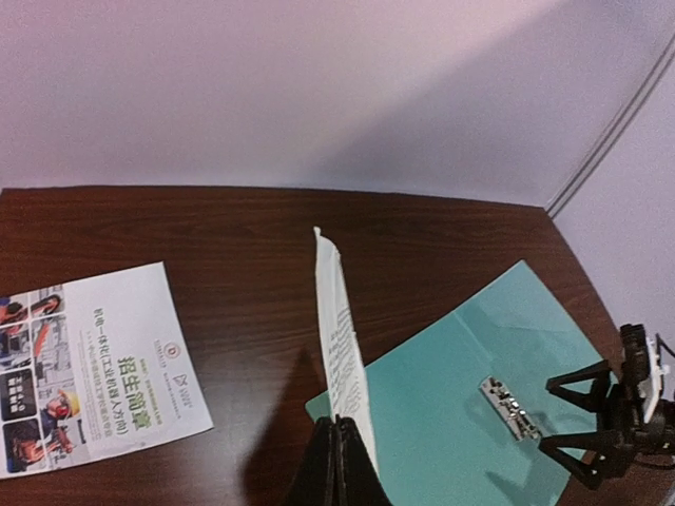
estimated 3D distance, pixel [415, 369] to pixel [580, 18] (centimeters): 60.2
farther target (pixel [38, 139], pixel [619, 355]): pixel [619, 355]
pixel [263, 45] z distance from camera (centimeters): 38.1
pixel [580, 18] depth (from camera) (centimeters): 40.8
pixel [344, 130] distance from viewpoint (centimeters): 50.8
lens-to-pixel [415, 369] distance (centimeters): 41.1
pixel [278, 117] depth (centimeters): 46.6
